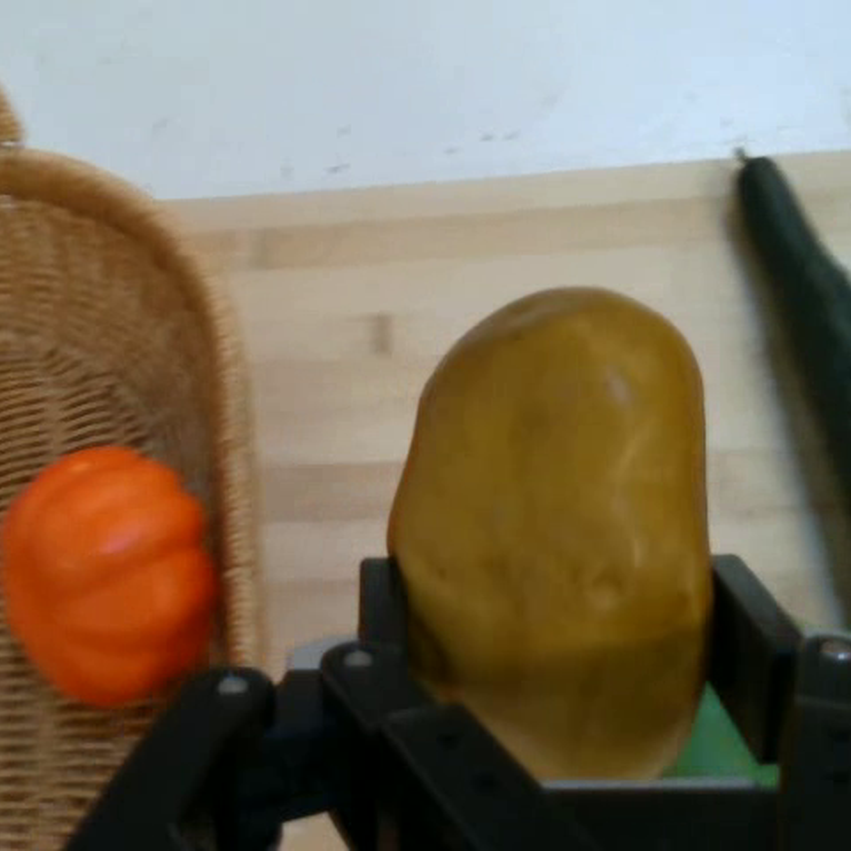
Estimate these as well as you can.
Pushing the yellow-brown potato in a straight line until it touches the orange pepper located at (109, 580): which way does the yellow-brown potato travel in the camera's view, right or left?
Left

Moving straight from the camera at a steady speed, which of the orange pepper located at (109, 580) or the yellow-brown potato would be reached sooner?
The yellow-brown potato

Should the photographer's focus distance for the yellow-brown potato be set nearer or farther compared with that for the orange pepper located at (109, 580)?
Nearer

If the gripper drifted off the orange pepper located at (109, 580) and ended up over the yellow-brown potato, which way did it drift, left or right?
Right

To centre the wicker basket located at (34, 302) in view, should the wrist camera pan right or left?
Left

